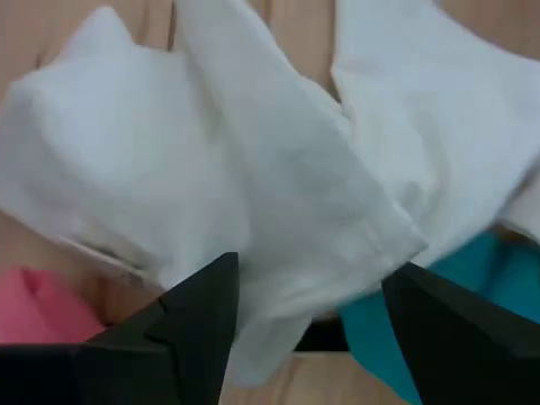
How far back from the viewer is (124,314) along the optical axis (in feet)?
0.514

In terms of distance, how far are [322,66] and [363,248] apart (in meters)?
0.107

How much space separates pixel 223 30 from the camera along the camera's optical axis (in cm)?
13.2

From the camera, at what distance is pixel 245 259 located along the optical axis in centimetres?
11.5

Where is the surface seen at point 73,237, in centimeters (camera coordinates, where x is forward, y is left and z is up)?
(13.9, 7.4, -1.3)

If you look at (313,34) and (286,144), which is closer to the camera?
(286,144)

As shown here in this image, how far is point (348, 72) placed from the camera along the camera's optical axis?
166 mm

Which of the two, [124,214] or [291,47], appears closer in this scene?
[124,214]

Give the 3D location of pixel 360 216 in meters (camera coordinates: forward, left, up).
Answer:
(0.101, -0.025, -0.004)

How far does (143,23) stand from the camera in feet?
0.552

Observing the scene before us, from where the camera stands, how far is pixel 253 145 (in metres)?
0.115

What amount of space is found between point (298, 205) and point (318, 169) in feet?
0.040

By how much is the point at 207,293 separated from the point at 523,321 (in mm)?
62

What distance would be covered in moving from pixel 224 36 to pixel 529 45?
16.3 cm

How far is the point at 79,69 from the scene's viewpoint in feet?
0.425

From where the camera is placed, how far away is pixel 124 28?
14.7 cm

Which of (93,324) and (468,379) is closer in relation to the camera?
(468,379)
